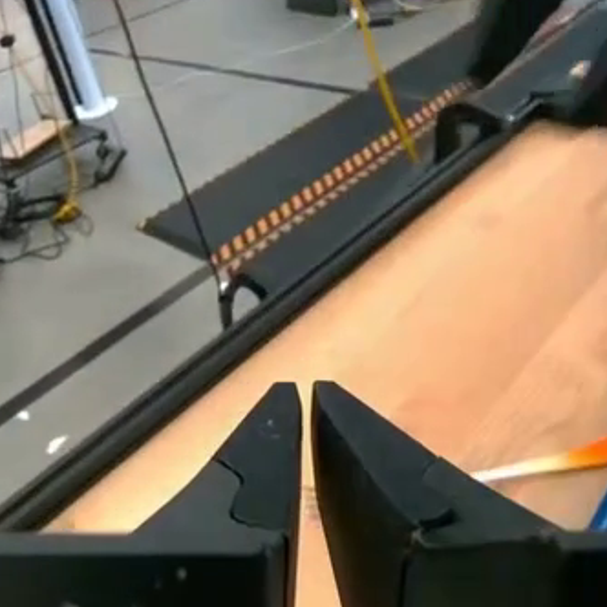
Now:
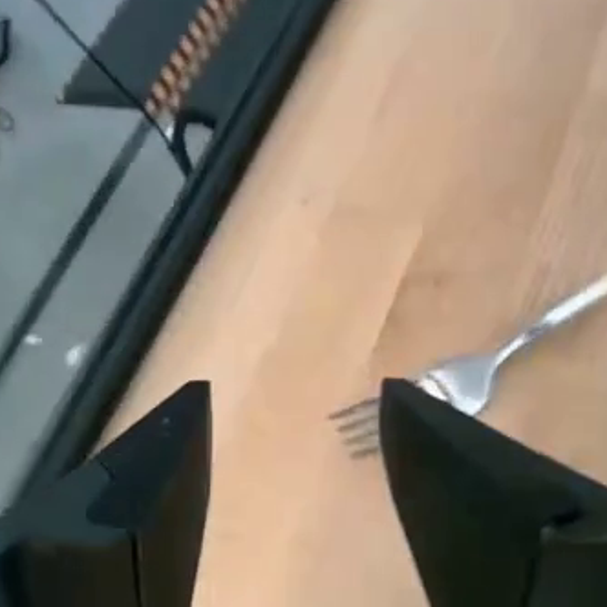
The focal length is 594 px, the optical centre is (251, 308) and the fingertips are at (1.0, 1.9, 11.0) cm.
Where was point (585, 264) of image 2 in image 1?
[509, 452]
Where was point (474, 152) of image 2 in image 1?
[459, 360]
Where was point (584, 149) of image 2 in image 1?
[530, 382]
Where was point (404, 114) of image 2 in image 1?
[419, 323]
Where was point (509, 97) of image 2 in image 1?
[493, 335]
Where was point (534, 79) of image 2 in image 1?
[513, 329]
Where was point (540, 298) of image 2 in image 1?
[474, 462]
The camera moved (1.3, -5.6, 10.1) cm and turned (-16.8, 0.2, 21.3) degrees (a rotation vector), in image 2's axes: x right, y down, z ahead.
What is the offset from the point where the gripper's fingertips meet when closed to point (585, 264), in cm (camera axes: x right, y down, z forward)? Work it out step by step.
Match in image 1: (509, 452)
Lens distortion: small
Without the rotation = (509, 452) rotated by (16.8, -0.2, -21.3) degrees = (508, 177)
Parallax in y = 177 - 264 = -87 px
Pixels from centre = 177 - 308 = -131 px
Depth = (focal length * move down - pixels from centre * move ahead) / parallax = (594 * (-5.6) - (-131) * 10.1) / (-87) = (-3326.4 - (-1323.1)) / (-87) = -2003.3 / (-87) = 23.0 cm
Right of the camera = (x - centre x) * depth / focal length = (585 - 251) * 23.0 / 594 = 12.9 cm
Down from the camera = (y - centre y) * depth / focal length = (264 - 308) * 23.0 / 594 = -1.7 cm
Offset = (right, down, depth) - fingertips = (12.9, -1.7, 23.0) - (1.0, 1.9, 11.0) = (11.9, -3.6, 12.0) cm
Between the fingers? no
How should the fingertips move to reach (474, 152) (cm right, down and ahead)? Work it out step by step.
Match in image 1: (459, 360)
Lens distortion: small
Without the rotation = (459, 360) rotated by (16.8, -0.2, -21.3) degrees = (436, 105)
Parallax in y = 105 - 152 = -47 px
Pixels from centre = 105 - 308 = -203 px
Depth = (focal length * move down - pixels from centre * move ahead) / parallax = (594 * (-5.6) - (-203) * 10.1) / (-47) = (-3326.4 - (-2050.3)) / (-47) = -1276.1 / (-47) = 27.2 cm
Right of the camera = (x - centre x) * depth / focal length = (474 - 251) * 27.2 / 594 = 10.2 cm
Down from the camera = (y - centre y) * depth / focal length = (152 - 308) * 27.2 / 594 = -7.1 cm
Offset = (right, down, depth) - fingertips = (10.2, -7.1, 27.2) - (1.0, 1.9, 11.0) = (9.2, -9.0, 16.2) cm
Between the fingers? no
